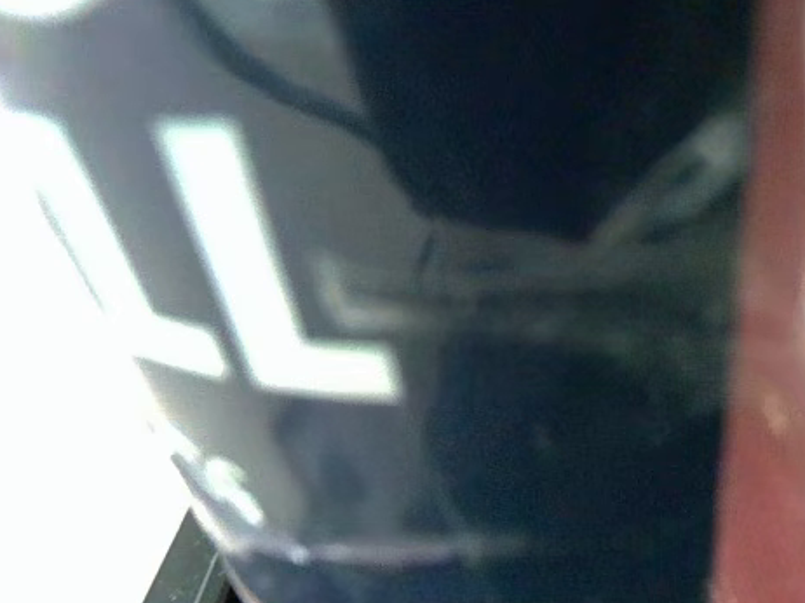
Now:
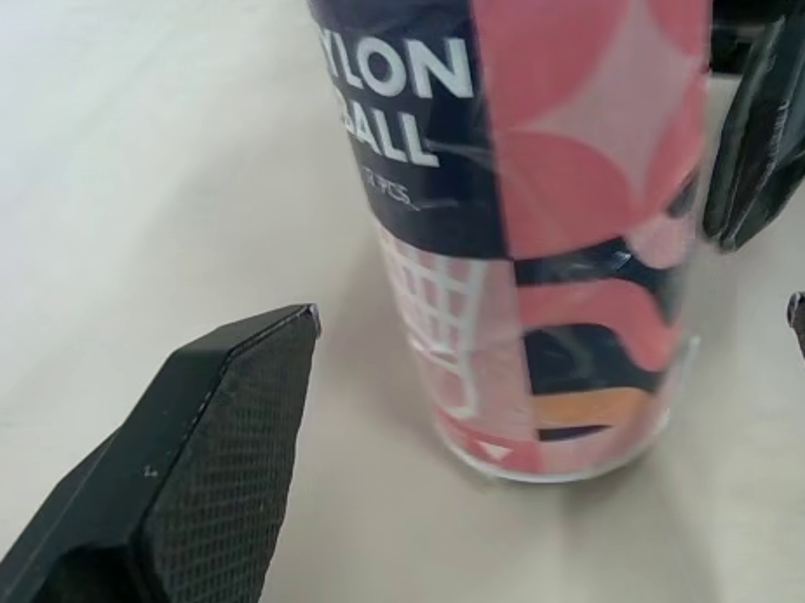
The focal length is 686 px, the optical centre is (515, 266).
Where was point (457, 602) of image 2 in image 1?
out of view
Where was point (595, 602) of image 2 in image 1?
out of view
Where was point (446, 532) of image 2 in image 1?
out of view
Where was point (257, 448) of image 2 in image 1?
on the gripper
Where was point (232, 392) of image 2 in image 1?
on the gripper
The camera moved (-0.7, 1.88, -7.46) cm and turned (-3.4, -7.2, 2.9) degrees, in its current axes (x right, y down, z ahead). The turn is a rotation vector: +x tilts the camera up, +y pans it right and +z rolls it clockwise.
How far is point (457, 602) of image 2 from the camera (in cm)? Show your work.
In image 1: out of view, so can't triangulate
Estimated depth ≈ 11.7 cm
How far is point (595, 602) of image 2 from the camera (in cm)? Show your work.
In image 1: out of view, so can't triangulate
Estimated depth ≈ 11.5 cm
